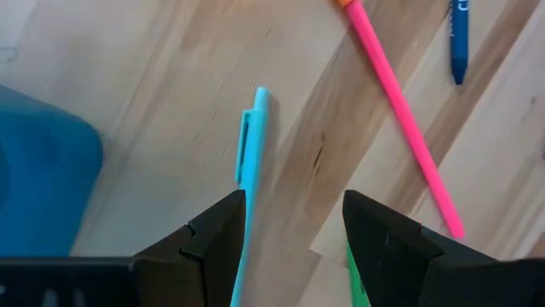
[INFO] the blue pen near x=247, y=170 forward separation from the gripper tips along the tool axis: 3.7 cm
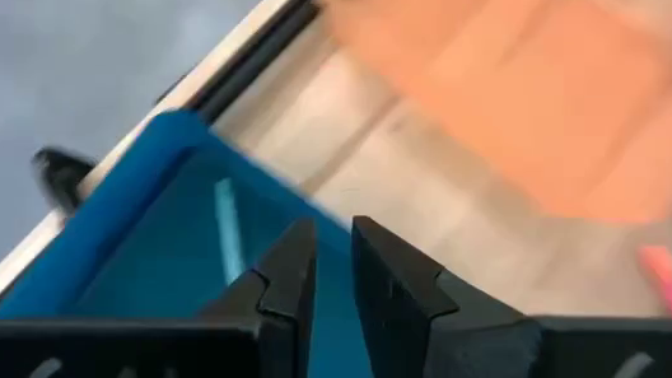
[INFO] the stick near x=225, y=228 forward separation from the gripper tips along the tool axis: 16.7 cm
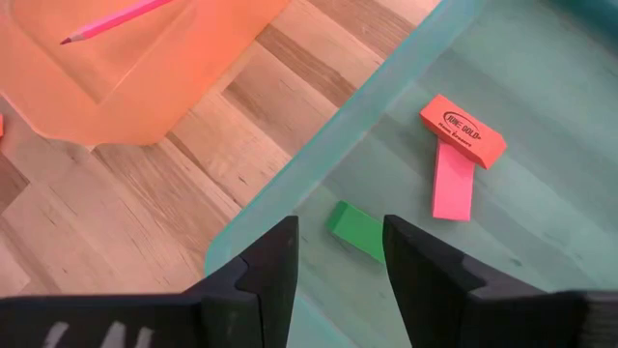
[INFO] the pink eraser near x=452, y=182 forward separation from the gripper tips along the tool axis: 7.6 cm
